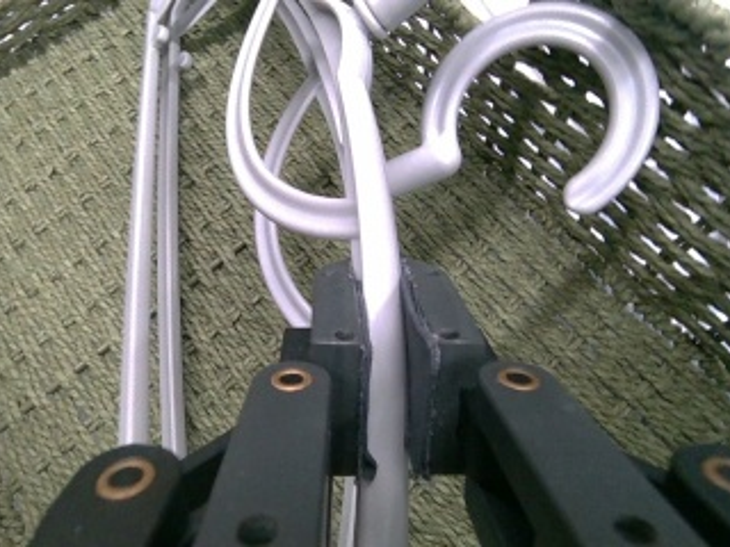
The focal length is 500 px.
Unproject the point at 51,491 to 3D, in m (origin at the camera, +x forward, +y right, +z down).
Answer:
(0.191, -0.128, 0.089)

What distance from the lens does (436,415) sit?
0.238 ft

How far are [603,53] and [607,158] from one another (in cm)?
2.8

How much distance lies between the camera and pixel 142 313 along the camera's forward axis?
20.6 cm

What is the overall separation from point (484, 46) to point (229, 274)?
0.139m

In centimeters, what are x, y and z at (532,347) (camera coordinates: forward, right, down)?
(21.0, 6.9, 3.1)

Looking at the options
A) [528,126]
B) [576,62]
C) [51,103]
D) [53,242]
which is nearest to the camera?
[576,62]

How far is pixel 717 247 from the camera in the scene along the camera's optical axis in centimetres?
16.4

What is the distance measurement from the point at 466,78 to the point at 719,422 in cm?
16.2

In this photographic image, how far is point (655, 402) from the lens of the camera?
20.1 cm

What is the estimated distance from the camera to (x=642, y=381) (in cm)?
20.4

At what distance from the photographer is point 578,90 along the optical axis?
16.6cm

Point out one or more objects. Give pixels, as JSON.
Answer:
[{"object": "grey hanger", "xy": [368, 172]}]

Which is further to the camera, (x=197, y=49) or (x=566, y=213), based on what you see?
(x=197, y=49)

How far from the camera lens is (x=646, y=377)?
205mm

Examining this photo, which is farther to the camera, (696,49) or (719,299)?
(719,299)

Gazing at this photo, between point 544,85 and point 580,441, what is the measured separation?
150 mm

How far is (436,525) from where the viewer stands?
0.613 ft
